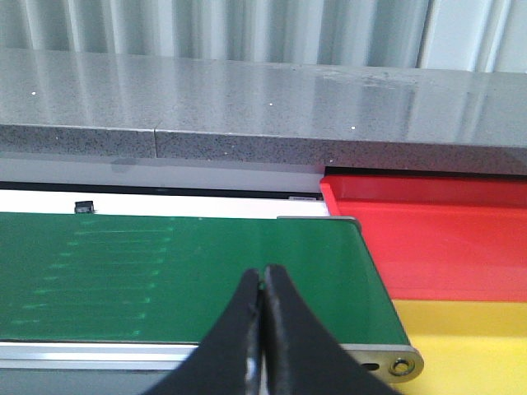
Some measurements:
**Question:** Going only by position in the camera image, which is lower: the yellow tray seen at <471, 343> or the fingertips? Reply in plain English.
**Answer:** The yellow tray seen at <471, 343> is lower in the camera image.

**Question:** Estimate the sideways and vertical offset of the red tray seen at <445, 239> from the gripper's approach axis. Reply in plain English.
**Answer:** The alignment correction needed for the red tray seen at <445, 239> in the gripper's frame is 214 mm right and 156 mm down.

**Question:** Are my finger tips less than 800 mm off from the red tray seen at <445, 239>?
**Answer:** Yes

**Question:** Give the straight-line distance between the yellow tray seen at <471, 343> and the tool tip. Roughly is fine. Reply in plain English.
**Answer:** The separation between the fingertips and the yellow tray seen at <471, 343> measures 297 mm.

